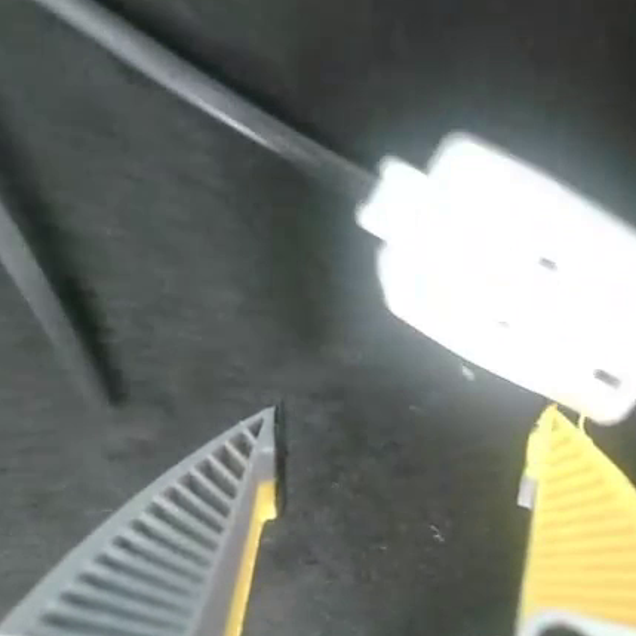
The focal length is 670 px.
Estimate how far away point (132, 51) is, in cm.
10.5
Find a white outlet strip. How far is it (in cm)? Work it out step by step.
Location: (527, 279)
Opposite edges: (473, 362), (576, 194)
Span in pixels = sqrt((576 - 473)^2 + (362 - 194)^2) = 197 px
Physical span ≈ 3.5 cm
Distance from the camera = focal length * physical span / span in pixels = 670 * 3.5 / 197 = 11.9 cm
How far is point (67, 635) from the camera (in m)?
0.08
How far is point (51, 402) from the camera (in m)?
0.14
